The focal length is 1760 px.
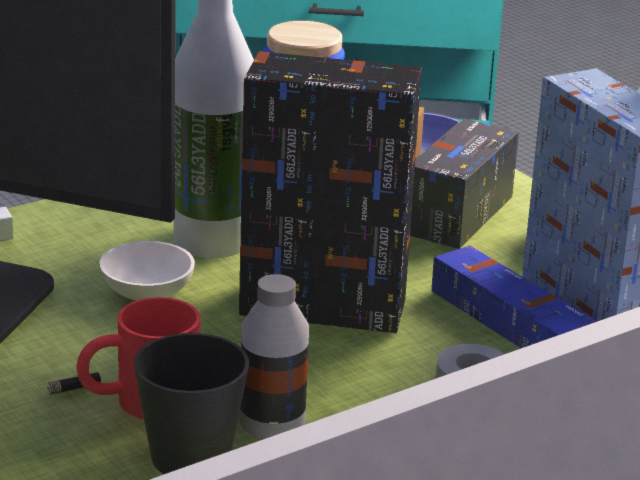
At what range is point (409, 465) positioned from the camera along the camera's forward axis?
1093 millimetres

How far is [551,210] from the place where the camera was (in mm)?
1600

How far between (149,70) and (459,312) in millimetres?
394

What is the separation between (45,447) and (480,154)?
22.61 inches

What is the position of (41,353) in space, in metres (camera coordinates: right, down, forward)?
(-0.242, 0.099, 1.532)

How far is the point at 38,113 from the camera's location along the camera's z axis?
1.47m

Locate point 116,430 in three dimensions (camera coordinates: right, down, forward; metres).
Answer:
(-0.165, 0.154, 1.430)

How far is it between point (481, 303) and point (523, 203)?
26.2 centimetres

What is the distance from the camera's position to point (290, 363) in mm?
1399

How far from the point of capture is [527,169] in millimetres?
3929

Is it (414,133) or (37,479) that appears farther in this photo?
(414,133)

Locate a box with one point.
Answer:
(502, 298)

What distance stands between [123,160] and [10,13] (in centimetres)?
15.0

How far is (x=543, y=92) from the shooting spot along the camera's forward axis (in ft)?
5.17

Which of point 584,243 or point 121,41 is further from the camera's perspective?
point 584,243

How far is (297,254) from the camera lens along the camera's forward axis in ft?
5.14

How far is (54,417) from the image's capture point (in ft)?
4.74
